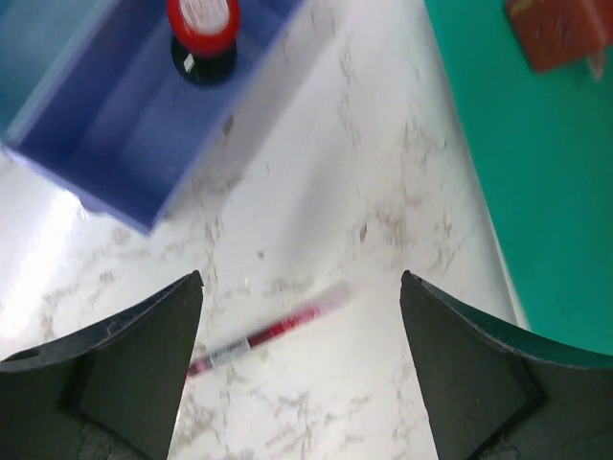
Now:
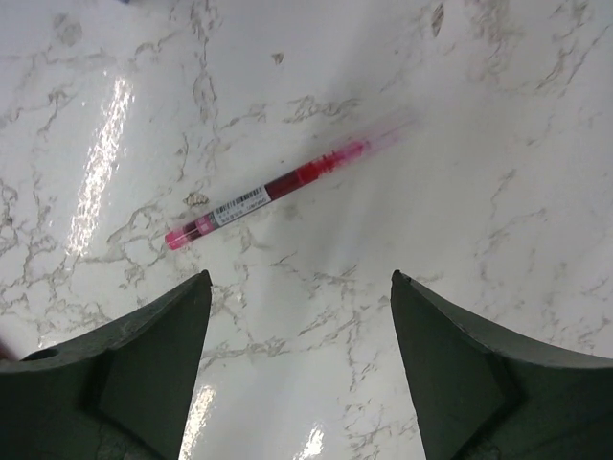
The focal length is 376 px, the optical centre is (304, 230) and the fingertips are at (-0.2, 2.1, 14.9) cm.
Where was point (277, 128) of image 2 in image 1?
[257, 299]
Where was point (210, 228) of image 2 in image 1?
[205, 368]
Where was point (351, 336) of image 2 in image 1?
[304, 447]
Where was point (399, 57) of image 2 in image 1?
[339, 254]
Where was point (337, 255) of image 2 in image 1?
[296, 384]
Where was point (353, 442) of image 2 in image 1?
out of view
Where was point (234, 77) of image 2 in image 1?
[230, 266]
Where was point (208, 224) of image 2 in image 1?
[204, 365]
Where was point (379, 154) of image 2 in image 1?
[326, 316]
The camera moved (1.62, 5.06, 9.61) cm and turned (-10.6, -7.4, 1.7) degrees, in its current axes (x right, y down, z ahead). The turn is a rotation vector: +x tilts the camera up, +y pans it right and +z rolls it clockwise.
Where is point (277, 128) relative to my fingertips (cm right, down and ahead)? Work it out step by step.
In image 1: (257, 299)
Lens distortion: small
With the camera's turn undone = (257, 299) rotated by (10.6, 7.4, -1.7) degrees = (307, 229)
Disparity in y = 229 - 128 = 101 px
Pixels from centre = 229 - 230 = -1 px
Depth = (focal length × move down - pixels from centre × move ahead) / disparity = (376 × 5.06 - (-1) × 9.61) / 101 = (1902.56 - (-9.61)) / 101 = 1912.17 / 101 = 18.9 cm
Right of the camera = (x - centre x) × depth / focal length = (277 - 304) × 18.9 / 376 = -1.4 cm
Down from the camera = (y - centre y) × depth / focal length = (128 - 230) × 18.9 / 376 = -5.1 cm
Offset = (right, down, depth) - fingertips = (-1.4, -5.1, 18.9) - (-0.2, 2.1, 14.9) = (-1.2, -7.2, 4.0) cm
Is that point where the fingertips would close? no
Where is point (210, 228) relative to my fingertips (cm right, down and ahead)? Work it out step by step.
In image 1: (205, 368)
Lens distortion: small
With the camera's turn undone = (205, 368) rotated by (10.6, 7.4, -1.7) degrees = (262, 293)
Disparity in y = 293 - 228 = 65 px
Pixels from centre = 293 - 230 = 63 px
Depth = (focal length × move down - pixels from centre × move ahead) / disparity = (376 × 5.06 - 63 × 9.61) / 65 = (1902.56 - 605.43) / 65 = 1297.13 / 65 = 20.0 cm
Right of the camera = (x - centre x) × depth / focal length = (210 - 304) × 20.0 / 376 = -5.0 cm
Down from the camera = (y - centre y) × depth / focal length = (228 - 230) × 20.0 / 376 = -0.1 cm
Offset = (right, down, depth) - fingertips = (-5.0, -0.1, 20.0) - (-0.2, 2.1, 14.9) = (-4.8, -2.2, 5.1) cm
Is that point where the fingertips would close? no
